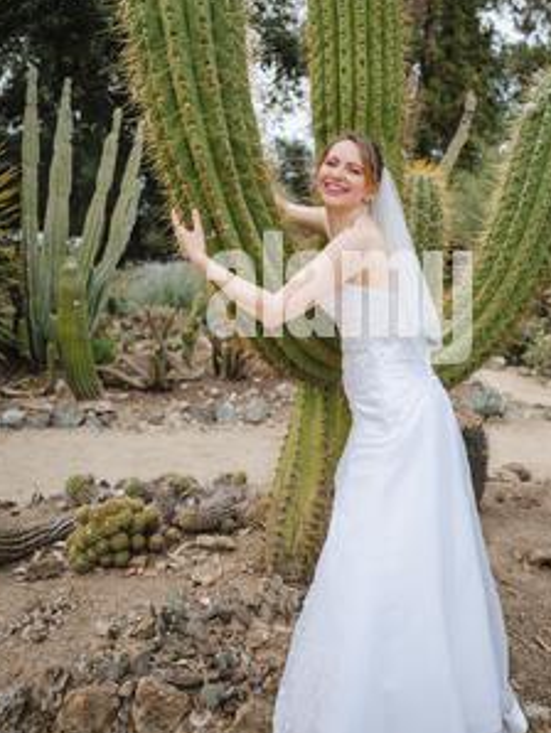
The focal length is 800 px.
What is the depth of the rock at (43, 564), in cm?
318.2
